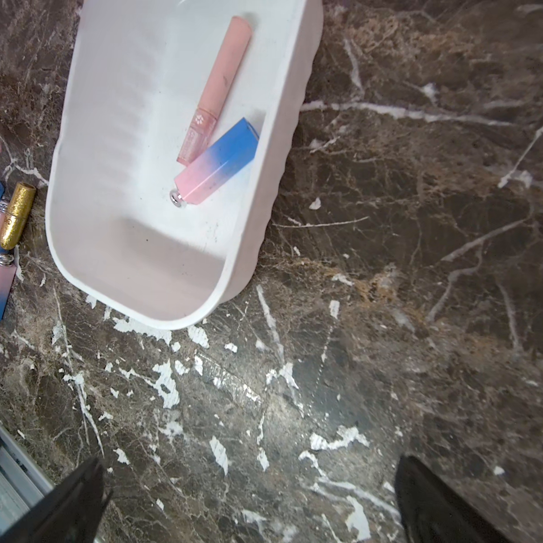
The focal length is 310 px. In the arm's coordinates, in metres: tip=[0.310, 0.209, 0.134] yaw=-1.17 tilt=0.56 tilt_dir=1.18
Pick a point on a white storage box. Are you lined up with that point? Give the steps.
White storage box: pixel (159, 259)
Going straight down, the gripper lands at: (325, 337)
Error right in the image ≈ -0.142 m
Error up in the image ≈ 0.048 m
Image right, in the arm's axes = (cos(yaw), sin(yaw)) = (cos(-1.17), sin(-1.17)) = (0.390, -0.921)
Image up, in the arm's axes = (-sin(yaw), cos(yaw)) = (0.921, 0.390)
Move = error right * image right + error up * image up = -0.142 * (0.390, -0.921) + 0.048 * (0.921, 0.390) = (-0.011, 0.150) m
Target = tip + move = (0.310, 0.209) + (-0.011, 0.150) = (0.299, 0.359) m
Distance to move = sqrt((-0.011)^2 + 0.150^2) = 0.150 m
Lined up (within 0.02 m)? 0.150 >= 0.02, so no
